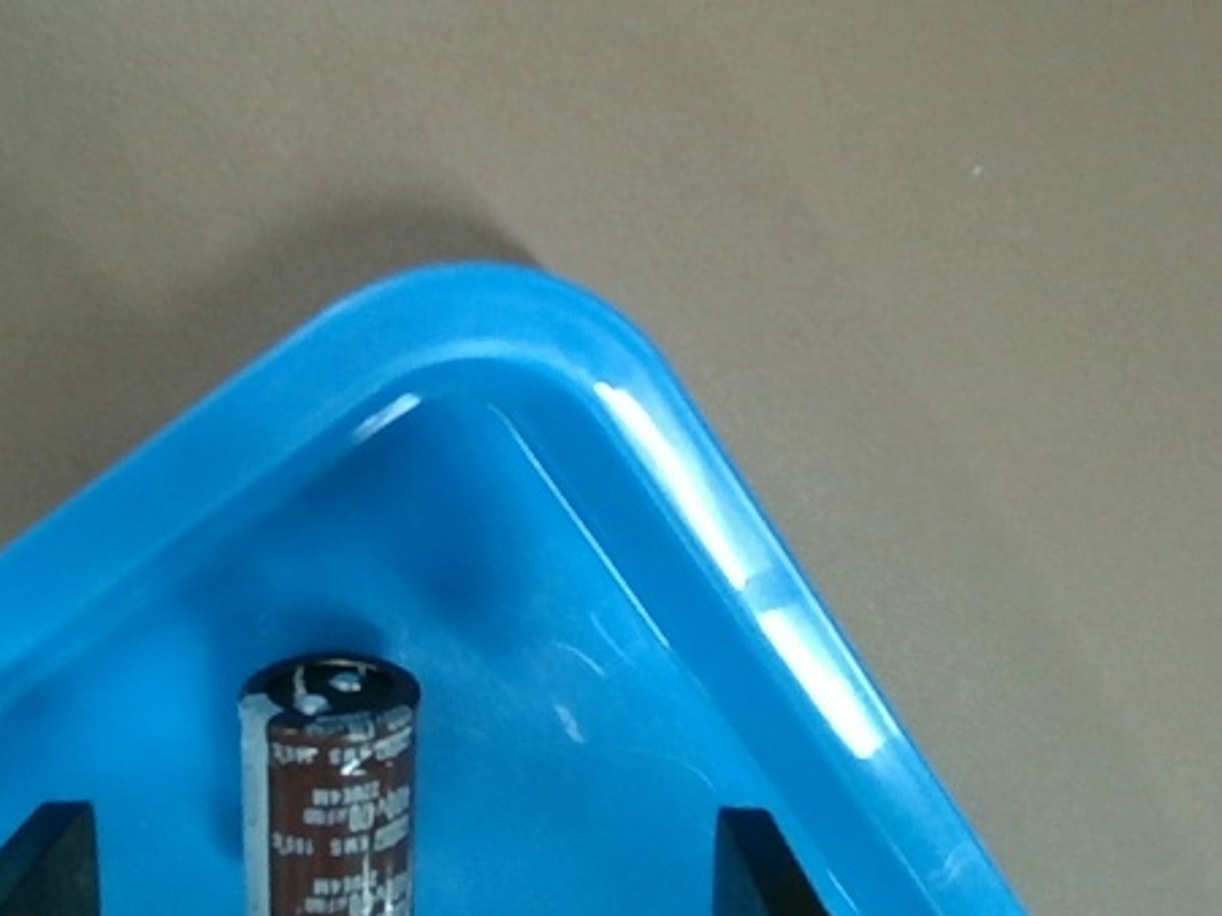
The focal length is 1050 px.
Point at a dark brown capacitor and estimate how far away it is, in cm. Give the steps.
Location: (331, 814)
Edges: (242, 815), (415, 815)
Span in the image = 415 - 242 = 173 px
Real span ≈ 2.8 cm
Depth = focal length × real span / span in the image = 1050 × 2.8 / 173 = 17.0 cm
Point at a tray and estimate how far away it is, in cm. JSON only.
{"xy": [681, 486], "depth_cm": 16.2}
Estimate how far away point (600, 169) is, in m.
0.18
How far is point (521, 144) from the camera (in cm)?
17.8
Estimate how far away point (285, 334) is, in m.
0.18
